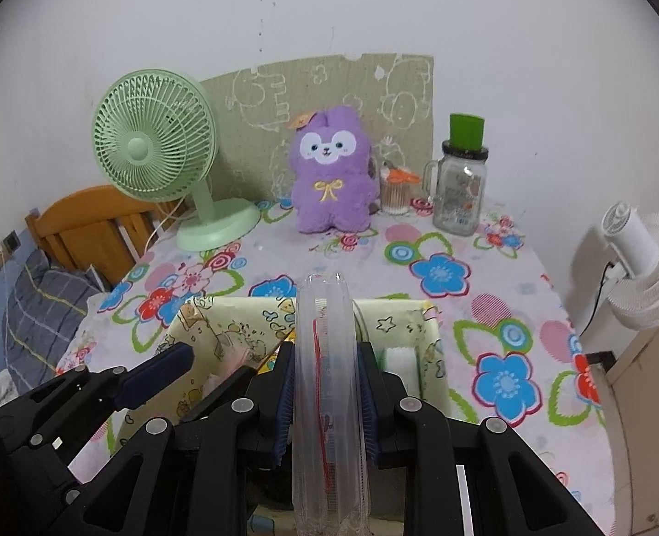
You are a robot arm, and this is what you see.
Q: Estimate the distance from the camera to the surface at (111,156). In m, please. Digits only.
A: 0.313
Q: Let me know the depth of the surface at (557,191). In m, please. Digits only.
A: 0.457
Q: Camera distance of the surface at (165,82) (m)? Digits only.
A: 0.262
